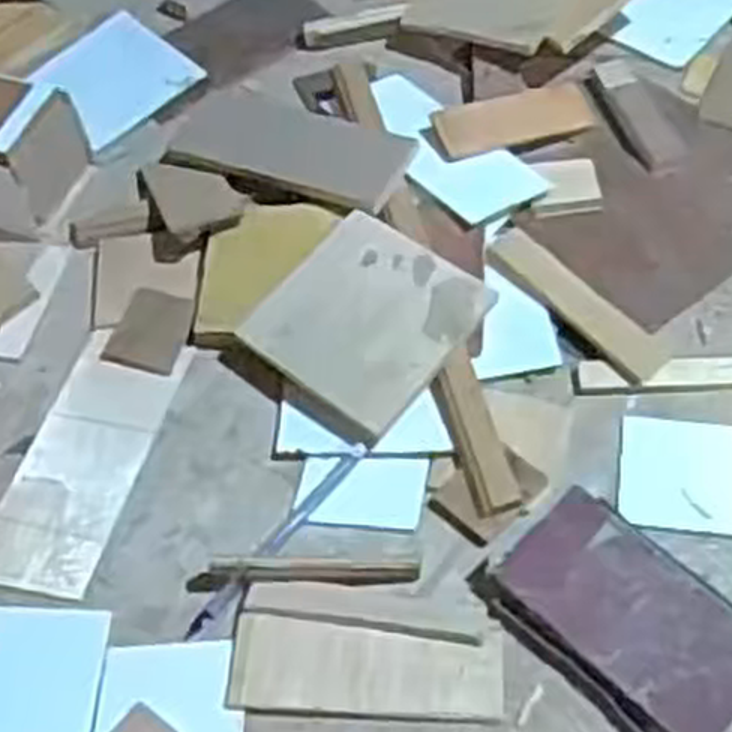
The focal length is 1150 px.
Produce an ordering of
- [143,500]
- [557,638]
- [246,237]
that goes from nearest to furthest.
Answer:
[557,638]
[143,500]
[246,237]

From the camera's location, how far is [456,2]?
0.837 metres

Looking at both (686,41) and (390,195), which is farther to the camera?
(686,41)

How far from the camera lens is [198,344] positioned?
2.360 ft

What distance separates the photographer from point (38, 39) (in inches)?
33.89

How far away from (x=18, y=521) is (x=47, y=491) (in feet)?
0.072

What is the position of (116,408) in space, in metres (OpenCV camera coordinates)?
(-0.149, 0.025, 0.701)

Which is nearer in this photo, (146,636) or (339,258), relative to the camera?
(146,636)

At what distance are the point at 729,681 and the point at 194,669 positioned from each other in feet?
0.885

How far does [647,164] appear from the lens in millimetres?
756

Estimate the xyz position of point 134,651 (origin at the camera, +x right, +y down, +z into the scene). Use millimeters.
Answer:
(-120, 147, 619)

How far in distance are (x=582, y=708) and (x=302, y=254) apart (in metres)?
0.312

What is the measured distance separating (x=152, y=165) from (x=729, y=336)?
0.402 metres

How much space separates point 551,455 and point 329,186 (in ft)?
0.746

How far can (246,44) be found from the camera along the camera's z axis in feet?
2.838

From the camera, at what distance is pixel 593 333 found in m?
0.696

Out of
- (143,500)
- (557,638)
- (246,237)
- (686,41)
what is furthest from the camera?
(686,41)

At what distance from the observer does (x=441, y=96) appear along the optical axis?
0.827 m

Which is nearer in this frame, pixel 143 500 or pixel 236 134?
pixel 143 500

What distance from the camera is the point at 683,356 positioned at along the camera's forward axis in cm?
68.8

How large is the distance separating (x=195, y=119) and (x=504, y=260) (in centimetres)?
25.5

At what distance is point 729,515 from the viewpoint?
63.1 centimetres

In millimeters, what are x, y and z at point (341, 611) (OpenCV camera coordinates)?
(-13, 128, 618)
